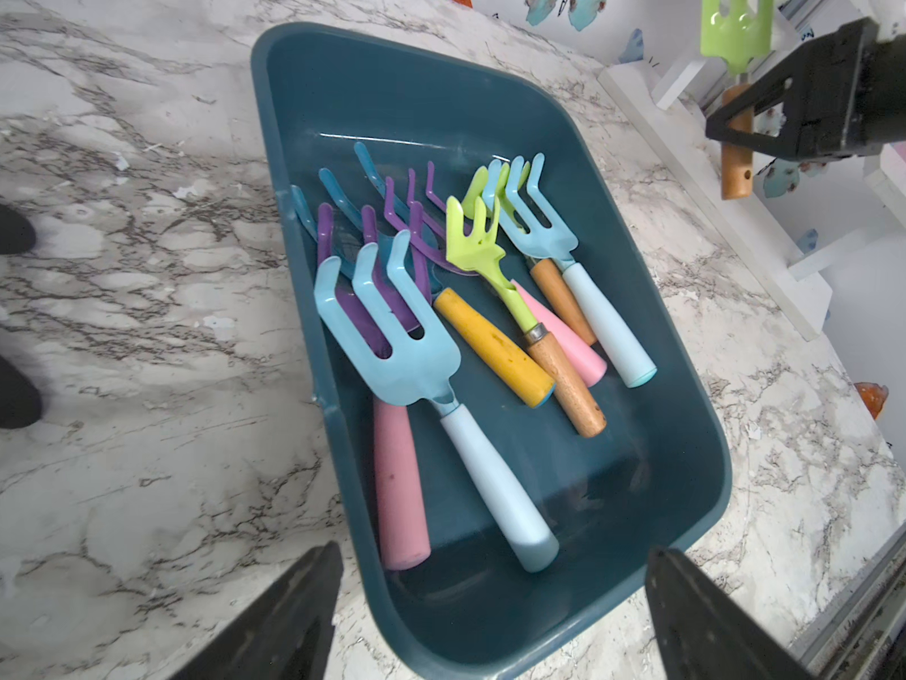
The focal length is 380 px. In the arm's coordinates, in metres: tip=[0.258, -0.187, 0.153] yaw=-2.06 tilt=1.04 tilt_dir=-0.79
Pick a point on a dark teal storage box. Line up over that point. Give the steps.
Dark teal storage box: at (628, 489)
Where the gripper would land: (385, 566)
Offset right in the image ≈ 0.179 m
Offset up in the image ≈ 0.048 m
Image right, in the arm's axes = (cos(yaw), sin(yaw)) = (cos(-2.06), sin(-2.06)) = (-0.470, -0.883)
Image up, in the arm's axes = (-sin(yaw), cos(yaw)) = (0.883, -0.470)
Move = offset right · image right + offset up · image up = 0.179 · (-0.470, -0.883) + 0.048 · (0.883, -0.470) = (-0.042, -0.181) m
Goal = tip + move = (0.258, -0.187) + (-0.042, -0.181) = (0.216, -0.368) m
Length of the move = √((-0.042)² + (-0.181)²) = 0.186 m
Lined up to begin with (within 0.02 m)? 0.186 ≥ 0.02, so no
